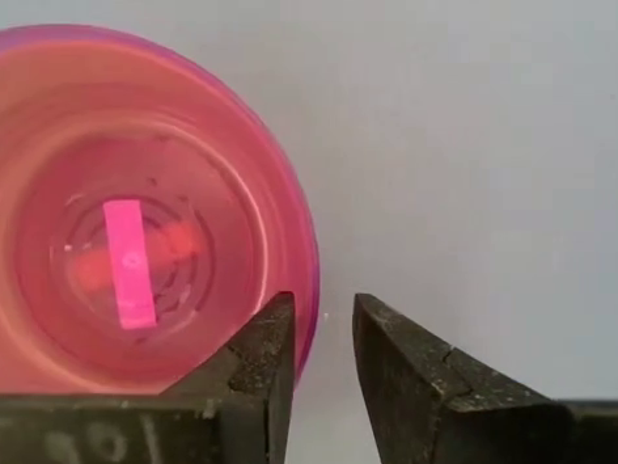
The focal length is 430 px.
Which side would I find the magenta bowl at 85,223 on relative to my fingers, left or right?
Left
Give the depth of the magenta bowl at 85,223 relative to the camera. Measure in m.
0.132 m
